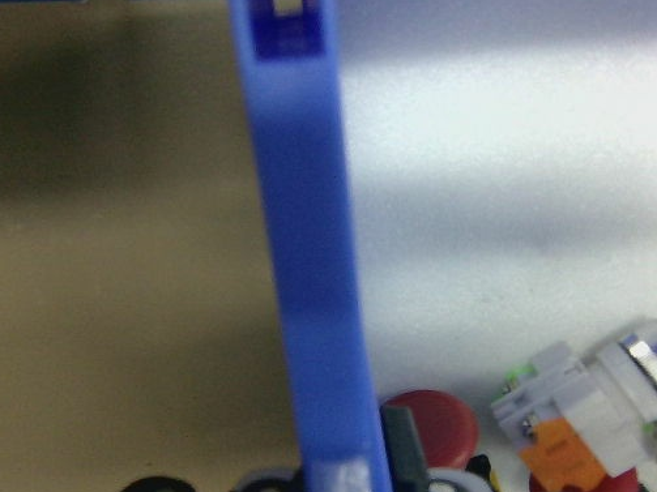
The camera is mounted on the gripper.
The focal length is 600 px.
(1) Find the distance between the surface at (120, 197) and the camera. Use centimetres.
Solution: roughly 26.9cm
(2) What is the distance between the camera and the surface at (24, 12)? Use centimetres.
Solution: roughly 23.9cm
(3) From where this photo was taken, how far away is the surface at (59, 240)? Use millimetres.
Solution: roughly 271mm
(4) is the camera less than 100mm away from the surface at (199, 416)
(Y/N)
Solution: N
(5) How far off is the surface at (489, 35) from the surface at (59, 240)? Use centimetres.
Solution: roughly 20.1cm
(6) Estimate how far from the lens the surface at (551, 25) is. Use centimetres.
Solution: roughly 18.5cm
